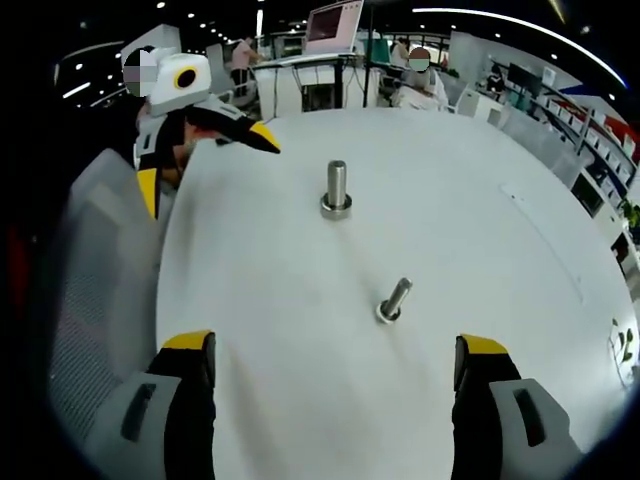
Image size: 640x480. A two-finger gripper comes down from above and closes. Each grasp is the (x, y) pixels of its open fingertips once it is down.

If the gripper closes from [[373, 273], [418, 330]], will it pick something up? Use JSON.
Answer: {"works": true}

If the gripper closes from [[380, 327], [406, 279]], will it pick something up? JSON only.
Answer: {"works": true}

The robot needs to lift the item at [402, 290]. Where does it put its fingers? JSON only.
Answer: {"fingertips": [[389, 279], [401, 324]]}

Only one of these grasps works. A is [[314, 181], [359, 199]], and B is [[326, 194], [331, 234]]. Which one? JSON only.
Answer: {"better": "A", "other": "finger_hits_object"}

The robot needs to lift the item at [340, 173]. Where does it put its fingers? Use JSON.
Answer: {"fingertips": [[308, 188], [364, 188]]}

